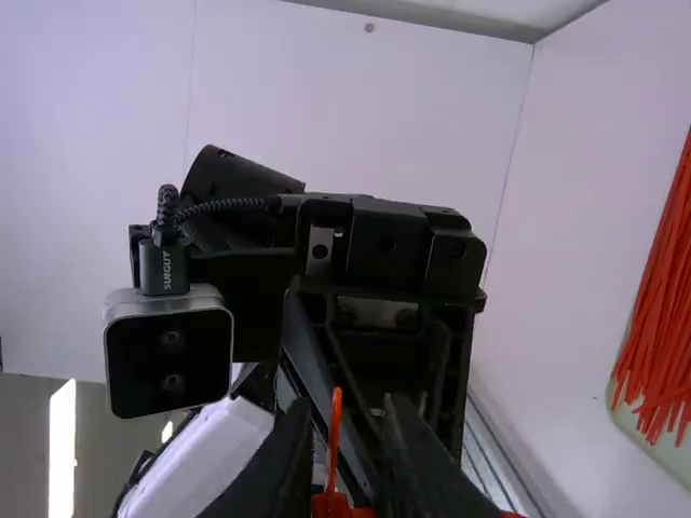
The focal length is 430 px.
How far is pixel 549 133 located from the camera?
26.70 inches

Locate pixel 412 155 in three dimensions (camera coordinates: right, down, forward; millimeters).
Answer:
(124, -204, 798)

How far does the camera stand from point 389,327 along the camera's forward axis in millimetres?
147

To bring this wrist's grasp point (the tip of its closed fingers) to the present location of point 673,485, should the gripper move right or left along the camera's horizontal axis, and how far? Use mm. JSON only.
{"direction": "right", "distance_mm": 295}

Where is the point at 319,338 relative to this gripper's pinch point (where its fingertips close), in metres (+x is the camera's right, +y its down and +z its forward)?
(-0.009, -0.012, 0.036)

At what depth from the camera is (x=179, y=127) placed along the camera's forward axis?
0.769 meters

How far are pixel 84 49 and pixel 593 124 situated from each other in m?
0.832

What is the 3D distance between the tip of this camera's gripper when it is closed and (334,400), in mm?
17

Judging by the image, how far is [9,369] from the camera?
33.47 inches

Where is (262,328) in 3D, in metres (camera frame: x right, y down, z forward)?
(-0.035, 0.027, 0.179)

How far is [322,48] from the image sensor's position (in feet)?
2.467

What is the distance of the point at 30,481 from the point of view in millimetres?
2439

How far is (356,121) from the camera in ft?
2.561

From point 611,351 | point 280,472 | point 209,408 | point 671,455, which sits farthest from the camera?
point 611,351

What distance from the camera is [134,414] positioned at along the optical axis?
5.84 inches

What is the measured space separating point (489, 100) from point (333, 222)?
2.427 ft

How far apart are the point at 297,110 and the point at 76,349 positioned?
2.123 ft

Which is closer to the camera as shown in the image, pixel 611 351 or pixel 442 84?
pixel 611 351

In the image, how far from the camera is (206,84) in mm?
756

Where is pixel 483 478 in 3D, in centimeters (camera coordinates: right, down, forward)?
(21.4, 33.8, 66.1)

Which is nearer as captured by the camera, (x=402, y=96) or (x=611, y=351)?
(x=611, y=351)

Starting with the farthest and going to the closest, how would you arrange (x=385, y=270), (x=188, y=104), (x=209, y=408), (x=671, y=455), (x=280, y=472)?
1. (x=188, y=104)
2. (x=671, y=455)
3. (x=209, y=408)
4. (x=385, y=270)
5. (x=280, y=472)

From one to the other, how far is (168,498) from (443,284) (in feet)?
0.917

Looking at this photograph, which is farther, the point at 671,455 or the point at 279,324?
the point at 671,455

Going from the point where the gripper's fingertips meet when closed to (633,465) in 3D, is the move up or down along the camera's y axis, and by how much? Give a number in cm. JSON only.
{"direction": "down", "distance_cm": 17.0}

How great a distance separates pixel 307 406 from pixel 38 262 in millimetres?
930

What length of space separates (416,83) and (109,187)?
0.599 m
